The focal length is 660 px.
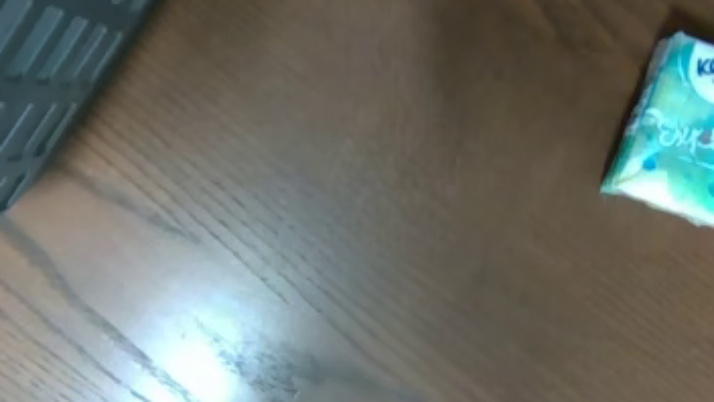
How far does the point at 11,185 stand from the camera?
0.295 metres

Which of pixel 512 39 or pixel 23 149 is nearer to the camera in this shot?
pixel 23 149

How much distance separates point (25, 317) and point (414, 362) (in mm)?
203

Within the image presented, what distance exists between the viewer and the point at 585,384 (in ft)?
1.080

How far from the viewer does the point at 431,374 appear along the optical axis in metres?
0.330

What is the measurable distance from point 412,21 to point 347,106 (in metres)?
0.051

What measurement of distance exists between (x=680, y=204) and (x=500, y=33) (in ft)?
0.369

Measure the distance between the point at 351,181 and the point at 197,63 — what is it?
9.5 cm

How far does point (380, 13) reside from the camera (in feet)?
1.050

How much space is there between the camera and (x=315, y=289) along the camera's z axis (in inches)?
12.95

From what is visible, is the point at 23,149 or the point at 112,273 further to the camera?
the point at 112,273

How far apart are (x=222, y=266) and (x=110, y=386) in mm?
88

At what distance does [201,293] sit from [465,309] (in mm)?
133

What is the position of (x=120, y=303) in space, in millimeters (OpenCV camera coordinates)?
(-122, 53, 332)

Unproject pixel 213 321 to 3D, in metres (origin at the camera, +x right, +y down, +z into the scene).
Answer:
(-0.073, 0.062, 0.331)

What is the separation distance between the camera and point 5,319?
33.3 cm

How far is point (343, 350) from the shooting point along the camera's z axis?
0.331 m

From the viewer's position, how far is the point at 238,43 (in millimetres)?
322

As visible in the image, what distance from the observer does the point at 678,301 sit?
1.068 ft

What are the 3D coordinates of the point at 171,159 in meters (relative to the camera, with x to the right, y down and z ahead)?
(-0.093, -0.021, 0.326)

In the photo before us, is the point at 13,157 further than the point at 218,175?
No
